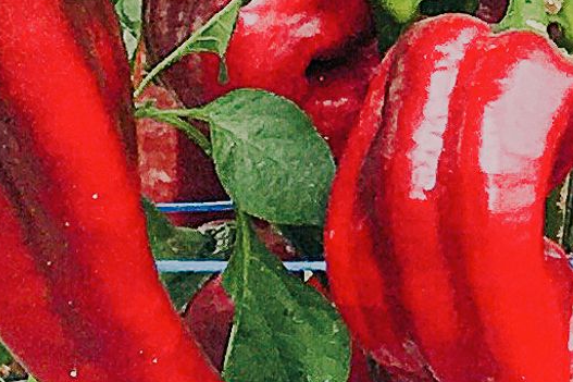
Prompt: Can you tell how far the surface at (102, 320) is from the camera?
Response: 58.4 centimetres.

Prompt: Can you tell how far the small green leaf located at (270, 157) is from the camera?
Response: 61.0 centimetres.

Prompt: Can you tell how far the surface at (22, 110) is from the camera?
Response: 56.4 centimetres.

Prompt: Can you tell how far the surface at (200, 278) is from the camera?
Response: 69.0 centimetres.

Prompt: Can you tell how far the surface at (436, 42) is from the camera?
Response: 59.0 centimetres.

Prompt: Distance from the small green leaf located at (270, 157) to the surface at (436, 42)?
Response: 4.8 centimetres.

